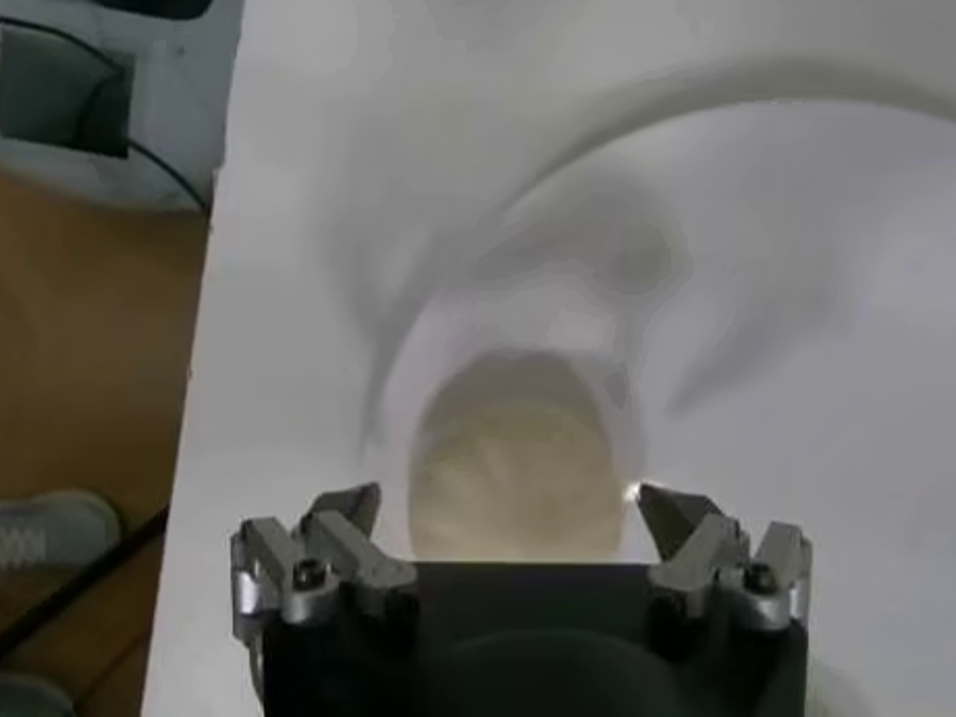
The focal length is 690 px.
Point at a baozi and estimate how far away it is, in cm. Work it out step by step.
Location: (514, 454)
Opposite edges: (414, 456), (612, 456)
Apparent size = 612 − 414 = 198 px
Actual size ≈ 7.2 cm
Distance = focal length × actual size / apparent size = 690 × 7.2 / 198 = 25.1 cm
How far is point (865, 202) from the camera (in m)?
0.247
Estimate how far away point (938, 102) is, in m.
0.259
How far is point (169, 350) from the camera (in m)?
1.076
